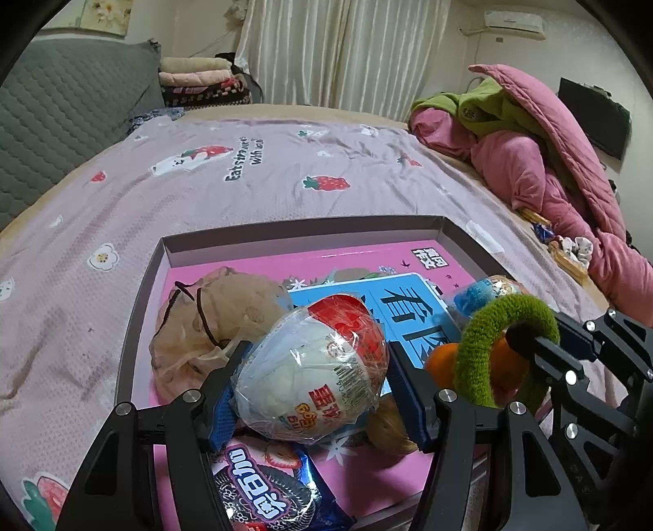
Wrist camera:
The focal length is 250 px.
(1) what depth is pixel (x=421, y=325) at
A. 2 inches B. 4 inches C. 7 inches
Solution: C
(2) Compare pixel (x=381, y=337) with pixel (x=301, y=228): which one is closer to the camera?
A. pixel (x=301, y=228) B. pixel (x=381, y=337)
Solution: B
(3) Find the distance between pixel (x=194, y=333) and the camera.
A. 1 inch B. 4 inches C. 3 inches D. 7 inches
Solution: B
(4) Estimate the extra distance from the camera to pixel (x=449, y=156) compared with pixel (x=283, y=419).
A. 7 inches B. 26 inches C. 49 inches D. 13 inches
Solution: B
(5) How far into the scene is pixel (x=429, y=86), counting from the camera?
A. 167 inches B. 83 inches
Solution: B
